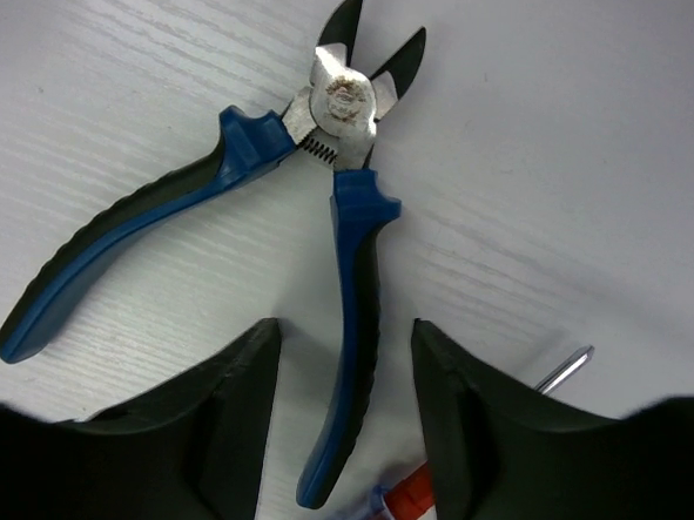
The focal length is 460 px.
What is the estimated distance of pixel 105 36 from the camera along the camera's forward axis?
133 millimetres

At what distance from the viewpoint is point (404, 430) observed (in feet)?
0.519

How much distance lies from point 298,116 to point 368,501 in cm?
12.5

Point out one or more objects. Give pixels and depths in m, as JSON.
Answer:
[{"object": "blue-handled pliers", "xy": [342, 102], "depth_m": 0.124}]

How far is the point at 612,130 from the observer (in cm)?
14.2

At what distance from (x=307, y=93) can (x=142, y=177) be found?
0.057 meters

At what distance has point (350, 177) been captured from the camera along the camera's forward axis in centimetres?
12.5

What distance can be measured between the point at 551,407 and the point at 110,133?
0.137 metres

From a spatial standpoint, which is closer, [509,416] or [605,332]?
[509,416]

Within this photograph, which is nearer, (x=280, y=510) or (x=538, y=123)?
(x=538, y=123)

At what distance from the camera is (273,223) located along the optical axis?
0.473ft

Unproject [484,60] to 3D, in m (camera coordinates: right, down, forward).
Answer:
(0.041, -0.059, 0.137)

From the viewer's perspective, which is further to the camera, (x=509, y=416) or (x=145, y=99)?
(x=145, y=99)

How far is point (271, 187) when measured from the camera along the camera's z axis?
14.2 cm

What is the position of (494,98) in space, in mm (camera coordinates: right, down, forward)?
(44, -49, 139)

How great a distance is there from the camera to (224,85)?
136 millimetres

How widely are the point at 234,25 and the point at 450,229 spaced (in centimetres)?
8.8

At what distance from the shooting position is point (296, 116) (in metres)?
0.125
